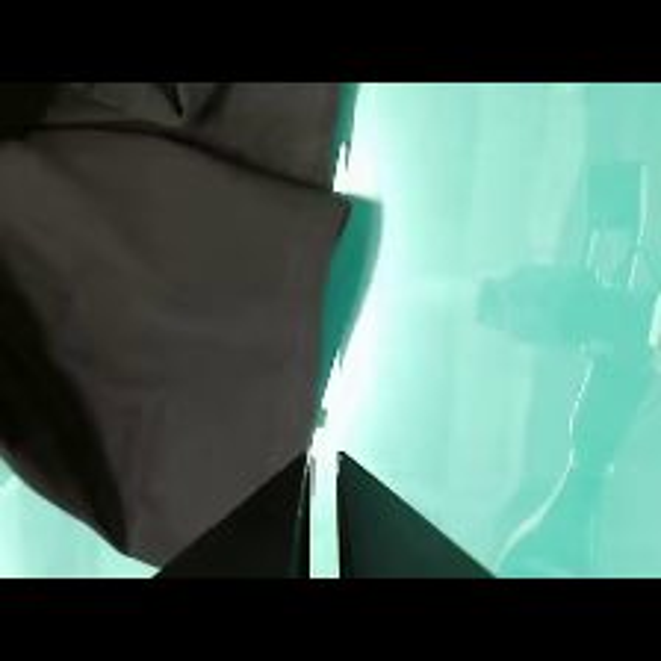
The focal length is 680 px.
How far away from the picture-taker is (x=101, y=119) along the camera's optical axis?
0.353 metres

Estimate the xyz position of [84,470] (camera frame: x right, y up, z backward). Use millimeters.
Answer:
(-122, -62, -405)

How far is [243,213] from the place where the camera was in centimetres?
33.7

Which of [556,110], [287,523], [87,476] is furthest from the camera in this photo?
[87,476]

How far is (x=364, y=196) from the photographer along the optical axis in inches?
12.45

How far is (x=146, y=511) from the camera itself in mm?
400

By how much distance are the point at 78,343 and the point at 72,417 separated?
4.6 centimetres

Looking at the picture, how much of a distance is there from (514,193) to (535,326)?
59mm

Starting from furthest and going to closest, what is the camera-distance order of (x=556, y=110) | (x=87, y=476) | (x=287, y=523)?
(x=87, y=476), (x=556, y=110), (x=287, y=523)

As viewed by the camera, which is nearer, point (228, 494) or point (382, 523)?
point (382, 523)

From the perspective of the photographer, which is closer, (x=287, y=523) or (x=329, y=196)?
(x=287, y=523)

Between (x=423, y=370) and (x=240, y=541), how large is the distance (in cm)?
22.2

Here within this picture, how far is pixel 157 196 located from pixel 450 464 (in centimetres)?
20.2

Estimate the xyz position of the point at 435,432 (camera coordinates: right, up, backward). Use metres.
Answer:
(0.072, -0.031, -0.329)

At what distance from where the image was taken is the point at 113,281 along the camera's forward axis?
0.375 m

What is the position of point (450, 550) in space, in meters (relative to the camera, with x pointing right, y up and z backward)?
(0.028, -0.031, -0.116)

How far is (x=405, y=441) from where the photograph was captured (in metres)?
0.335

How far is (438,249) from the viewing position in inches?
12.18

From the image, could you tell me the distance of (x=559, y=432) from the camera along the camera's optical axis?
1.009ft

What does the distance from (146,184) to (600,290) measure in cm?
22.6

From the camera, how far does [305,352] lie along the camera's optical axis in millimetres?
342

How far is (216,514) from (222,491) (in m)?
0.015
